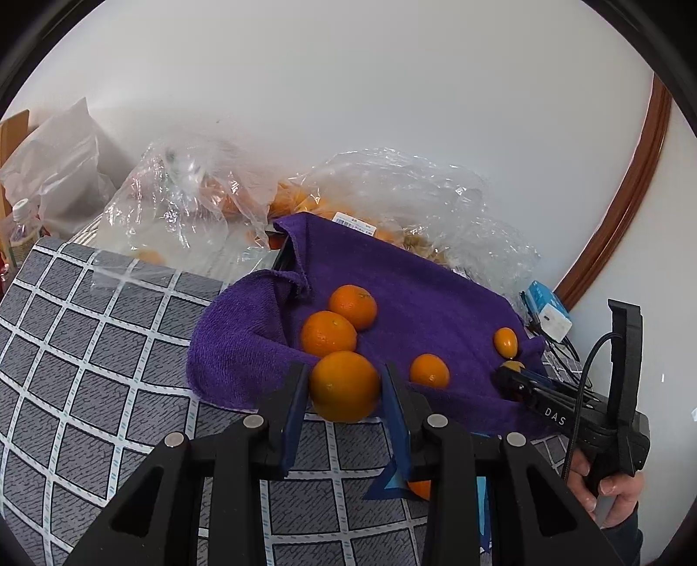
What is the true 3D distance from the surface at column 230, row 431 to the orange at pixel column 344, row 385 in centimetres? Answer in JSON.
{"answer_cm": 5.0}
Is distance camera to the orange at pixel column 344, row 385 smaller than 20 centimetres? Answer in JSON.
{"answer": true}
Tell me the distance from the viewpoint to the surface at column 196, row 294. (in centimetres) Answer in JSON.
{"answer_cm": 18.5}
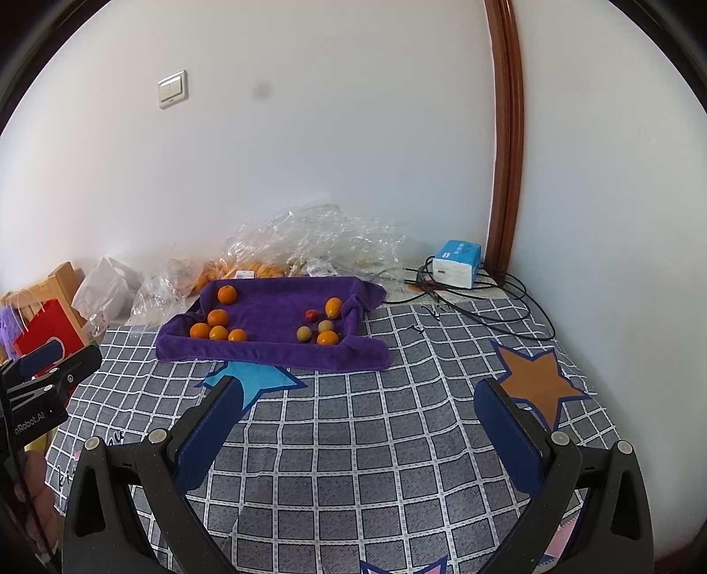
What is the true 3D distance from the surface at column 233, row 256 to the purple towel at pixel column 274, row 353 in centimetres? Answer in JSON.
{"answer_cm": 34.2}
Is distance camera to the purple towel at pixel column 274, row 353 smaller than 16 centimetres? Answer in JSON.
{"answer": false}
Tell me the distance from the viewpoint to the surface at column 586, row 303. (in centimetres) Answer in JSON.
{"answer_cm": 36.9}
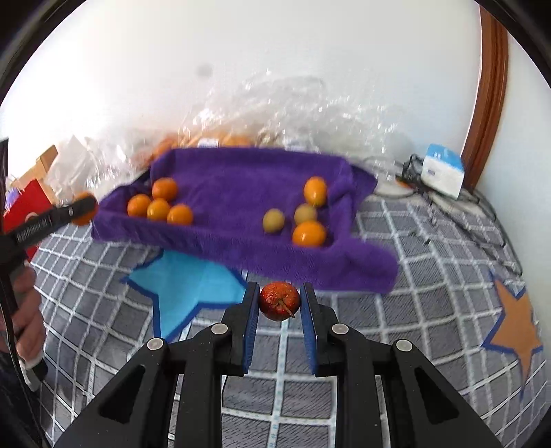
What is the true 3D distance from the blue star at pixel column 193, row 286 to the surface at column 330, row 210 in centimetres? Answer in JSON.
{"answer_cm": 17.4}
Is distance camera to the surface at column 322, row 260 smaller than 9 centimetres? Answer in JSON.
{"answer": false}
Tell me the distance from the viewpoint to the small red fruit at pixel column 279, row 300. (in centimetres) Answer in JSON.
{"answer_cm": 10.5}
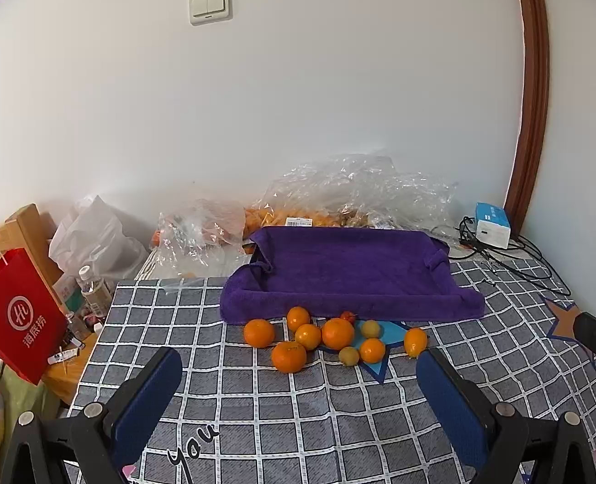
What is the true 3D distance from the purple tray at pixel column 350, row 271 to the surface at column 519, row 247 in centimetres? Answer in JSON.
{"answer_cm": 50.0}
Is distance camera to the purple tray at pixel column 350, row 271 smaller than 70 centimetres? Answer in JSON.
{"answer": true}
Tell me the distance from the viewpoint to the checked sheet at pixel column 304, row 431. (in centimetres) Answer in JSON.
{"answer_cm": 23.5}
